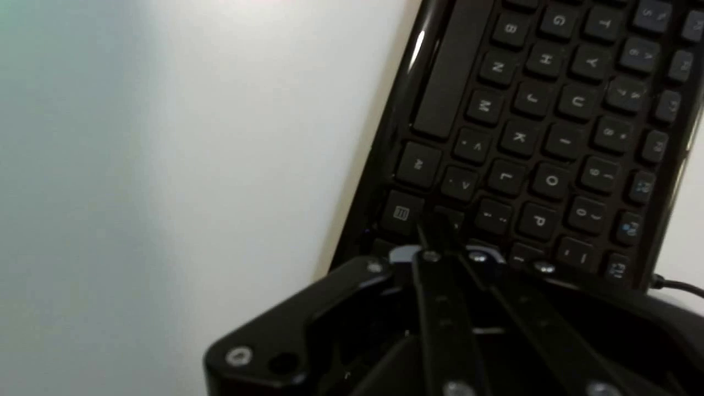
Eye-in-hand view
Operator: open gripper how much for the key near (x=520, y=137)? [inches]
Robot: 0.6 inches
